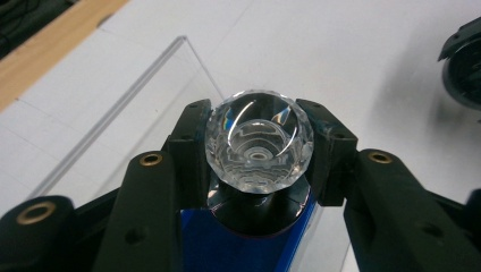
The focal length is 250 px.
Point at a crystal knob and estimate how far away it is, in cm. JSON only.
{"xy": [259, 143], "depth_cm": 9.7}
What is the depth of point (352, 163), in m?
0.082
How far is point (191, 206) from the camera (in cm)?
8.8
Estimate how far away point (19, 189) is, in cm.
20.6
